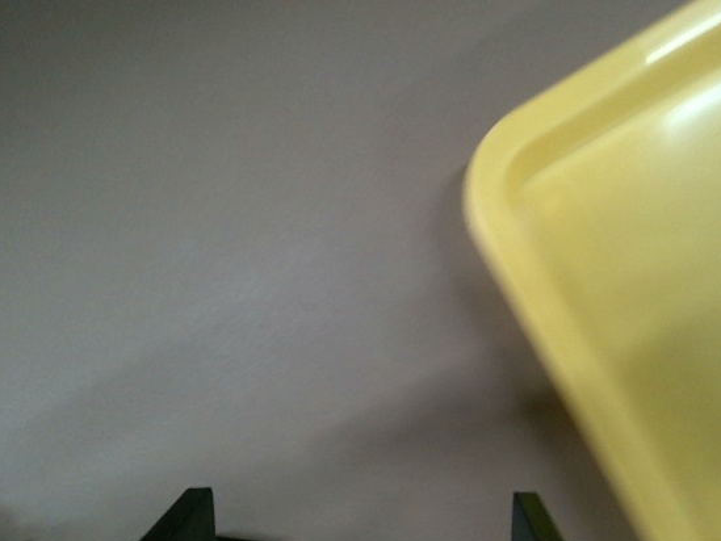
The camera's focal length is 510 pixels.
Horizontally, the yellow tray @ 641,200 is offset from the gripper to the right.
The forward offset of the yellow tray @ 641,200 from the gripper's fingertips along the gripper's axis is 0.081 meters.
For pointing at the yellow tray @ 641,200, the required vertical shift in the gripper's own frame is up.
